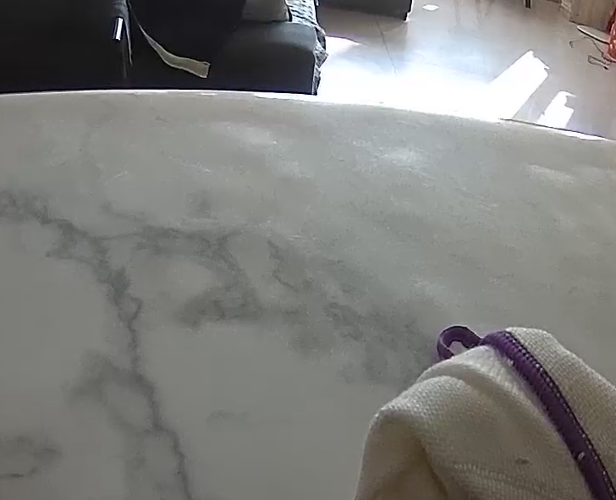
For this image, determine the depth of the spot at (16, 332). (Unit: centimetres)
Approximately 22.9 centimetres.
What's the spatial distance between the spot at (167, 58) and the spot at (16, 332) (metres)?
Approximately 0.883 metres.
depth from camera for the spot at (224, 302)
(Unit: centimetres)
Approximately 25.5 centimetres.
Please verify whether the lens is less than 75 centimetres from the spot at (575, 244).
Yes.
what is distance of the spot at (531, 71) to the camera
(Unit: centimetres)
Approximately 281.3 centimetres.
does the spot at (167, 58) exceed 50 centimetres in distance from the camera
Yes.
